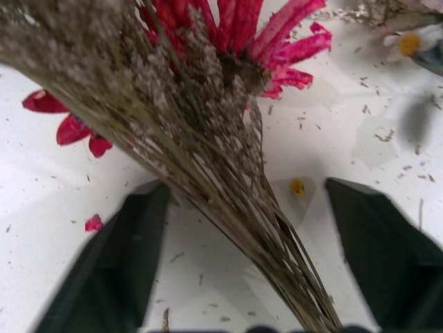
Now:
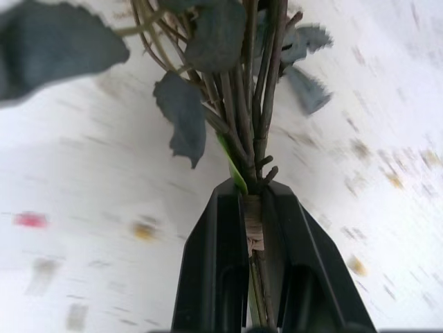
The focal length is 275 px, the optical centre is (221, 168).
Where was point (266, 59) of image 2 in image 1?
moved
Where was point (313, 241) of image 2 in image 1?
on the gripper
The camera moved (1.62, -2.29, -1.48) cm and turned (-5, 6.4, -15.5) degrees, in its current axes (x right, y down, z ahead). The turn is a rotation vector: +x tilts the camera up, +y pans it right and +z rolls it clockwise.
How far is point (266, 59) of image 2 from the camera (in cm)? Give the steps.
Match in image 1: it moved, so can't triangulate
Estimated depth: about 8.8 cm
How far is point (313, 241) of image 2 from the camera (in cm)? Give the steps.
Match in image 1: it moves with the camera, so can't triangulate
Estimated depth: about 7.0 cm
